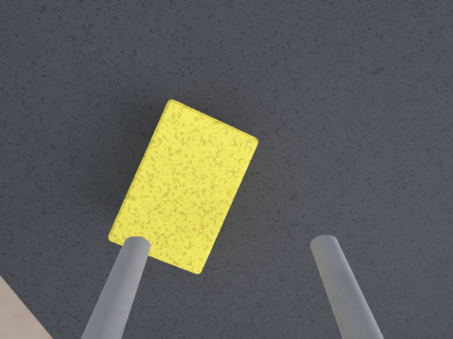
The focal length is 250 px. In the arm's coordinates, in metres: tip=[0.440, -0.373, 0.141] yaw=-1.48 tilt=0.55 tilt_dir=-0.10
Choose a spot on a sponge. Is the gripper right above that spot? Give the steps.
Sponge: pixel (184, 186)
Where the gripper would land: (220, 214)
Offset right in the picture ≈ -0.026 m
Offset up in the picture ≈ 0.027 m
Picture right, in the arm's axes = (cos(yaw), sin(yaw)) = (cos(-1.48), sin(-1.48)) = (0.091, -0.996)
Picture up, in the arm's axes = (-sin(yaw), cos(yaw)) = (0.996, 0.091)
Move = offset right * picture right + offset up * picture up = -0.026 * (0.091, -0.996) + 0.027 * (0.996, 0.091) = (0.025, 0.028) m
Target = tip + move = (0.440, -0.373) + (0.025, 0.028) = (0.465, -0.345) m
Length of the move = sqrt(0.025^2 + 0.028^2) = 0.038 m
Lined up (within 0.02 m)? 0.038 >= 0.02, so no
